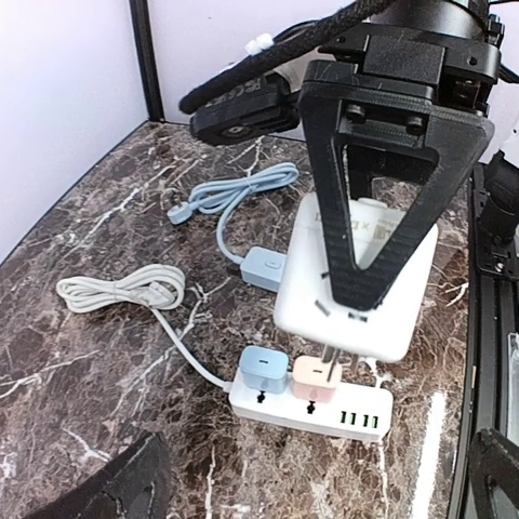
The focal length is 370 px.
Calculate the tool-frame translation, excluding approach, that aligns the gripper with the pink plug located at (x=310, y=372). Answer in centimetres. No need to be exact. left by 1 / down by 13
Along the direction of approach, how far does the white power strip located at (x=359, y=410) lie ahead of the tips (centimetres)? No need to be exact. 19
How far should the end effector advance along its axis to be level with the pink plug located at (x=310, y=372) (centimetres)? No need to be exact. 19
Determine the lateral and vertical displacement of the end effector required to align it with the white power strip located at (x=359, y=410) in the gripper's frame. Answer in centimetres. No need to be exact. right by 4 / down by 18
